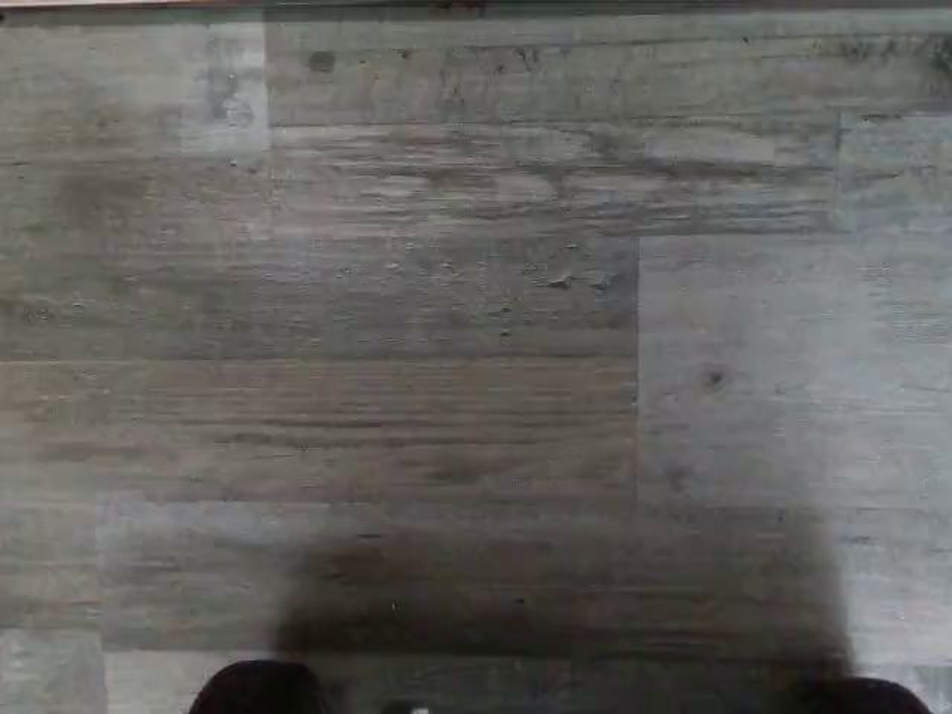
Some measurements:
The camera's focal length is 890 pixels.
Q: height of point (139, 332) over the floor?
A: It's 0.0 inches up.
